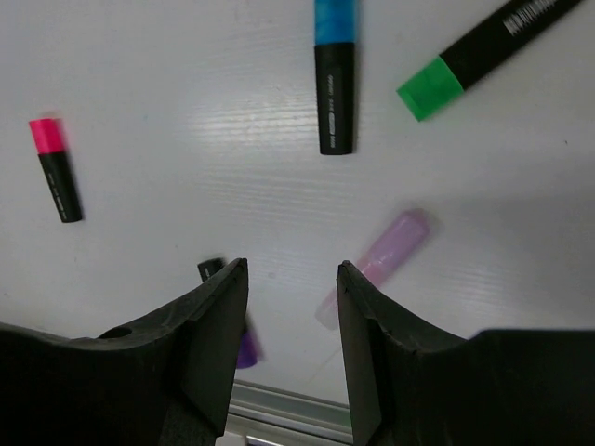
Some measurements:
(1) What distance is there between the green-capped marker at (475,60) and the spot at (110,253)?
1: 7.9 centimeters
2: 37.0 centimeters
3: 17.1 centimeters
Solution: 2
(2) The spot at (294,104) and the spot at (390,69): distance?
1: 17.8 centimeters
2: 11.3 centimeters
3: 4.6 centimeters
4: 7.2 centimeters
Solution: 4
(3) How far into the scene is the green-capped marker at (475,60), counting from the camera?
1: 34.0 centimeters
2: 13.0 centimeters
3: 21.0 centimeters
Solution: 3
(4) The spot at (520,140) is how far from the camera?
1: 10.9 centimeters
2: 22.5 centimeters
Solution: 2
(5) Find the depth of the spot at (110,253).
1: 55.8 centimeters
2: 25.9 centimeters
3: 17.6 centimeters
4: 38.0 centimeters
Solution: 4
